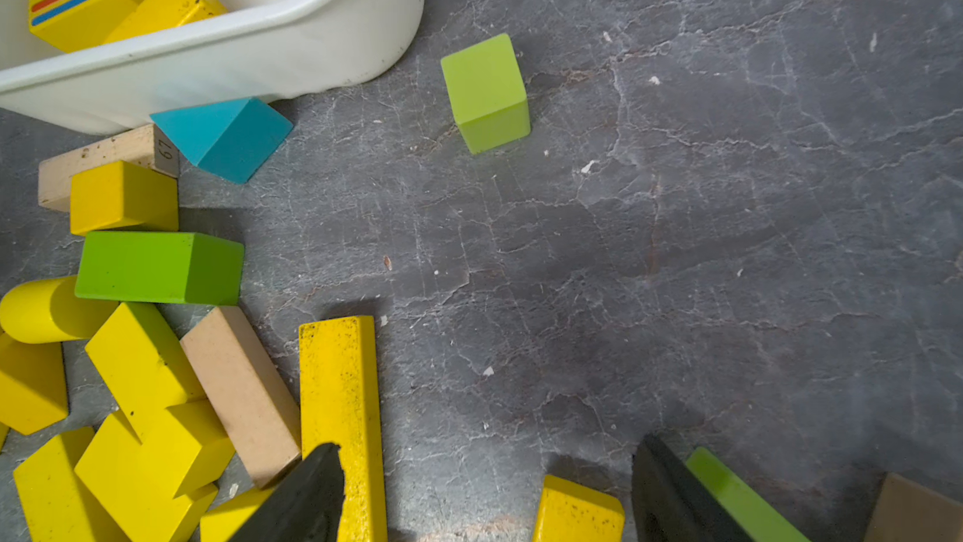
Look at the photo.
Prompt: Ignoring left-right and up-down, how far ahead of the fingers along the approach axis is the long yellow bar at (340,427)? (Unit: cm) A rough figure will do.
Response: approx. 5 cm

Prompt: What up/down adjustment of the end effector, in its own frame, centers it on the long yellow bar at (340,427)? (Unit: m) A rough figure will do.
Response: 0.05 m down

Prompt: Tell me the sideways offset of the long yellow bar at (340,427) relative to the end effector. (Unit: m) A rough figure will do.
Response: 0.06 m to the left

